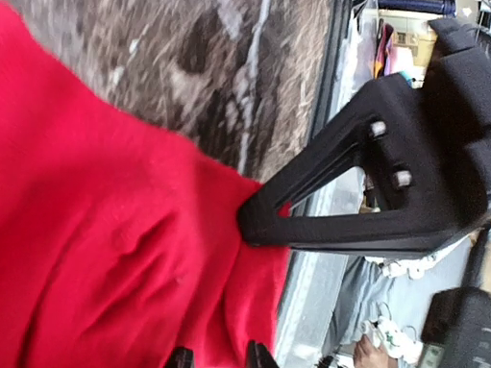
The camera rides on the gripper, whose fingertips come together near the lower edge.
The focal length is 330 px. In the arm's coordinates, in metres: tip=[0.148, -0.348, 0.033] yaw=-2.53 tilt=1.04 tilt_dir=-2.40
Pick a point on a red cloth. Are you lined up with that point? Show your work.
Red cloth: pixel (81, 251)
Spot straight below the gripper: (180, 338)
Error right in the image ≈ -0.029 m
Error up in the image ≈ 0.046 m
Image right, in the arm's axes = (cos(yaw), sin(yaw)) = (cos(-2.53), sin(-2.53)) = (-0.819, -0.574)
Image up, in the arm's axes = (-sin(yaw), cos(yaw)) = (0.574, -0.819)
Move = error right × image right + error up × image up = -0.029 × (-0.819, -0.574) + 0.046 × (0.574, -0.819) = (0.050, -0.021) m
Target = tip + move = (0.148, -0.348) + (0.050, -0.021) = (0.198, -0.369) m
Distance to move = √(0.050² + (-0.021)²) = 0.054 m
Lined up (within 0.02 m)? 0.054 ≥ 0.02, so no
